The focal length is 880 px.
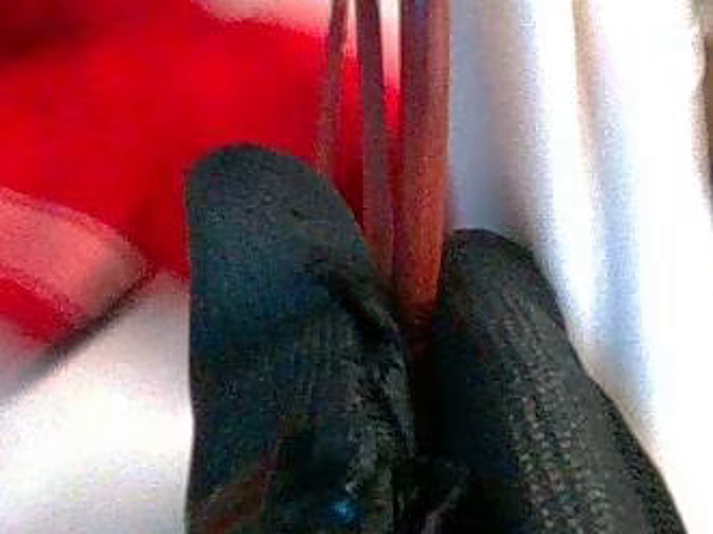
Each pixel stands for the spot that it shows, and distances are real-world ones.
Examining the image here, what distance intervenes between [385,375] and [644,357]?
0.04 metres

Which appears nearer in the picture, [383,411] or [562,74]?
[383,411]

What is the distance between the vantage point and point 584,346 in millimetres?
92

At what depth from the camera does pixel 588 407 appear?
6.6cm

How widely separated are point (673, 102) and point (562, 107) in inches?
0.55

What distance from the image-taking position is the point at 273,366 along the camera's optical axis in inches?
2.59

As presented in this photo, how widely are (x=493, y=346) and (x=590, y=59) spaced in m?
0.04

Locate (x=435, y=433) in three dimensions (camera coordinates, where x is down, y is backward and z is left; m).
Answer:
(0.013, -0.070, -0.006)

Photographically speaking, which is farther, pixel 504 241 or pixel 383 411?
pixel 504 241

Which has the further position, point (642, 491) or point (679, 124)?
point (679, 124)

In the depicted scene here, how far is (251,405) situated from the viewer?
64 millimetres

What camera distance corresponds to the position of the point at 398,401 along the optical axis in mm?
64

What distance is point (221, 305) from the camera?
0.07m

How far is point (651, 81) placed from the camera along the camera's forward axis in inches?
3.69

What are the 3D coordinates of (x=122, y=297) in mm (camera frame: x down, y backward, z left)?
(10, -296, 79)

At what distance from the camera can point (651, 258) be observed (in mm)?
93

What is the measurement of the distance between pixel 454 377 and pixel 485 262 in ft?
0.04

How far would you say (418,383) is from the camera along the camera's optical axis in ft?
0.25

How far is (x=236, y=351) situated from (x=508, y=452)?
0.071 feet

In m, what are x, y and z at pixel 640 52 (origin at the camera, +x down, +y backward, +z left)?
(-0.023, -0.093, -0.030)
